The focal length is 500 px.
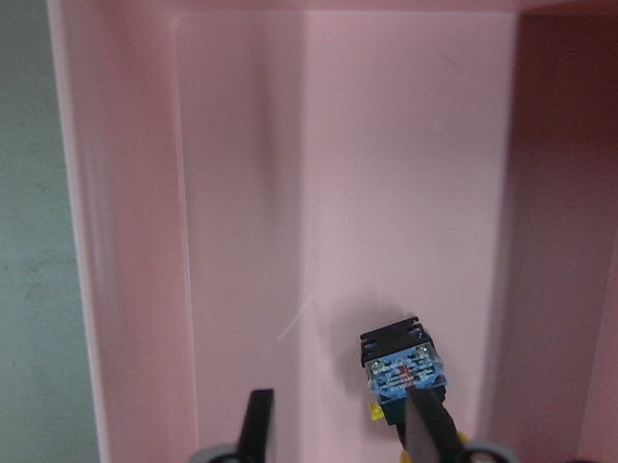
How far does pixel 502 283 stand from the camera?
0.258 m

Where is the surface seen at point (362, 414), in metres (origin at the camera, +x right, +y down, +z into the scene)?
(0.029, 0.101, 0.276)

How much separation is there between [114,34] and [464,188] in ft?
0.549

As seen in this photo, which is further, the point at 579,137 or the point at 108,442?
the point at 579,137

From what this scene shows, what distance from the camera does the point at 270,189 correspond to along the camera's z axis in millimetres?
245

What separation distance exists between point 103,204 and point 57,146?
10.1cm

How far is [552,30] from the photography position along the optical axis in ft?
0.753

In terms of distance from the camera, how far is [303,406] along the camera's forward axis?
274 mm

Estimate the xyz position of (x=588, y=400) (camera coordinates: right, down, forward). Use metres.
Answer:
(0.153, 0.093, 0.275)

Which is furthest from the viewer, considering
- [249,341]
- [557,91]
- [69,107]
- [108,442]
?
[249,341]

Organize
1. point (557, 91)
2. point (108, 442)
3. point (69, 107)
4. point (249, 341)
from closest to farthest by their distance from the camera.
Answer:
point (69, 107), point (108, 442), point (557, 91), point (249, 341)

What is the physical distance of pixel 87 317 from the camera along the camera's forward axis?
0.156 meters

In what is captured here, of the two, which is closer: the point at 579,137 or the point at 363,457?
the point at 579,137

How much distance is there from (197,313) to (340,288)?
2.96 inches

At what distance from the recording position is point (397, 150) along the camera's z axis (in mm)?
242

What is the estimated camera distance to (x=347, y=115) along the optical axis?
0.779ft

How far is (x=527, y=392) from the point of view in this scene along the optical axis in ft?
0.896

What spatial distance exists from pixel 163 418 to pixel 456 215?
16.8cm

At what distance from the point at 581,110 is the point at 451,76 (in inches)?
2.52

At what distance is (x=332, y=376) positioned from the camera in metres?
0.270

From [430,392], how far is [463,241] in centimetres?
11.7

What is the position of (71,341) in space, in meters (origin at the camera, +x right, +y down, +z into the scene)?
(-0.127, 0.059, 0.267)
